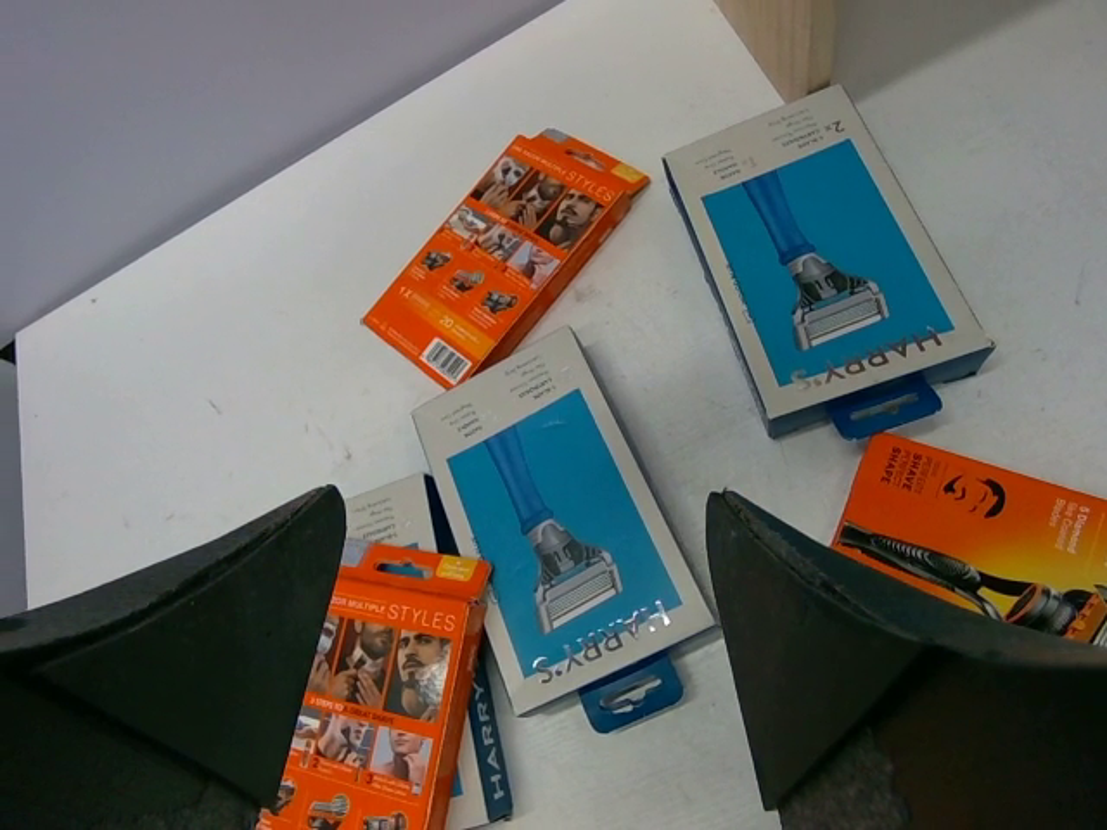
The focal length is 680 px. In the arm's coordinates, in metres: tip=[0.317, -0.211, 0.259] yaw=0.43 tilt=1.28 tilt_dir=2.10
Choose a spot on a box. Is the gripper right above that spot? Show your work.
Box: at (540, 479)
Spot straight below the gripper: (668, 609)
Gap right in the picture ≈ -0.068 m
Gap up in the picture ≈ 0.071 m
Picture right, in the arm's axes = (cos(yaw), sin(yaw)) = (cos(0.43), sin(0.43)) = (0.909, 0.417)
Picture up, in the arm's axes = (-sin(yaw), cos(yaw)) = (-0.417, 0.909)
Move = gap right * picture right + gap up * picture up = -0.068 * (0.909, 0.417) + 0.071 * (-0.417, 0.909) = (-0.091, 0.036) m
Goal = tip + move = (0.317, -0.211) + (-0.091, 0.036) = (0.226, -0.175) m
Distance to move = sqrt((-0.091)^2 + 0.036^2) = 0.098 m
Lined up (within 0.02 m)? 0.098 >= 0.02, so no
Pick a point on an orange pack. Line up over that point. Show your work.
Orange pack: at (509, 249)
Spot straight below the gripper: (668, 609)
Gap right in the picture ≈ -0.094 m
Gap up in the picture ≈ 0.230 m
Picture right, in the arm's axes = (cos(yaw), sin(yaw)) = (cos(0.43), sin(0.43)) = (0.909, 0.417)
Picture up, in the arm's axes = (-sin(yaw), cos(yaw)) = (-0.417, 0.909)
Move = gap right * picture right + gap up * picture up = -0.094 * (0.909, 0.417) + 0.230 * (-0.417, 0.909) = (-0.181, 0.170) m
Goal = tip + move = (0.317, -0.211) + (-0.181, 0.170) = (0.136, -0.041) m
Distance to move = sqrt((-0.181)^2 + 0.170^2) = 0.248 m
Lined up before moving (within 0.02 m)? 0.248 >= 0.02, so no
